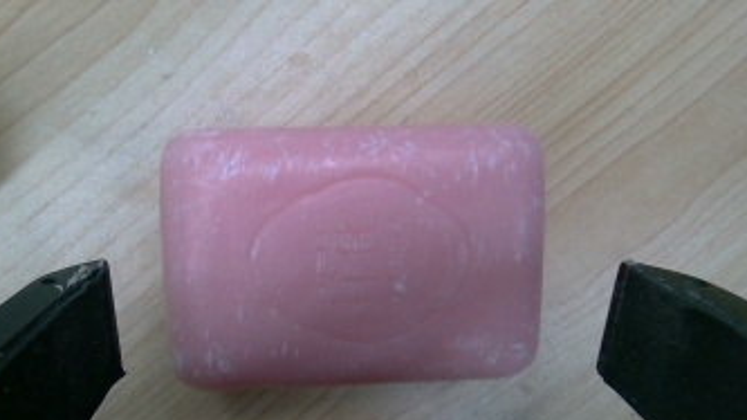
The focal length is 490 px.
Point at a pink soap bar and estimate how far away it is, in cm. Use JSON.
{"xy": [351, 236], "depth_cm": 9.3}
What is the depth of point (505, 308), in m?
0.10
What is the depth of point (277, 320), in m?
0.09
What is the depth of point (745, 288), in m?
0.13
